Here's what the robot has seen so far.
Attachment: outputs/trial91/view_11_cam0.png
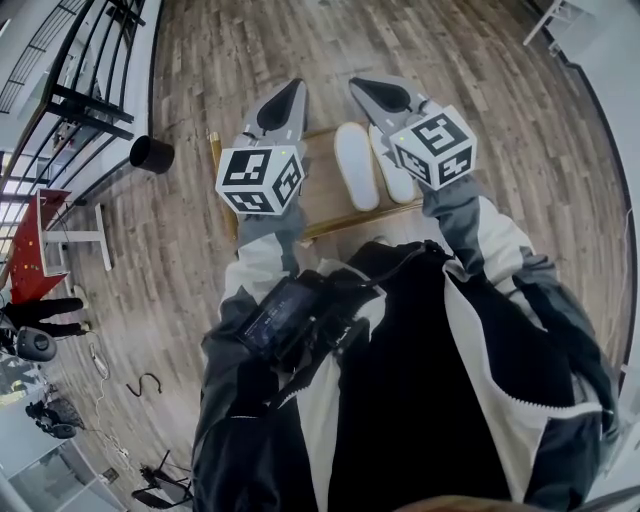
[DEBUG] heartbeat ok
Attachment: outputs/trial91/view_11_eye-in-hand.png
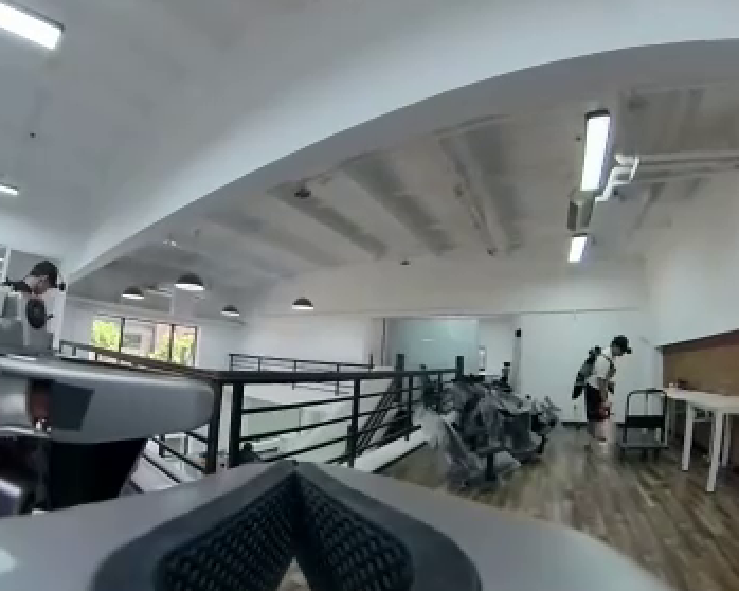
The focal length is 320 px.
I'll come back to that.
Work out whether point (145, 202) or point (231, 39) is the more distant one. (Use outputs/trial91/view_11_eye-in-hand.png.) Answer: Point (145, 202).
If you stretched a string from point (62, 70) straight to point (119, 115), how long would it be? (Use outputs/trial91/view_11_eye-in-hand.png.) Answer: Roughly 85 cm.
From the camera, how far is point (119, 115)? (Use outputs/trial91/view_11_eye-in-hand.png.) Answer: Roughly 268 cm.
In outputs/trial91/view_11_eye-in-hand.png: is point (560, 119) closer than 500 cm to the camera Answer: Yes.
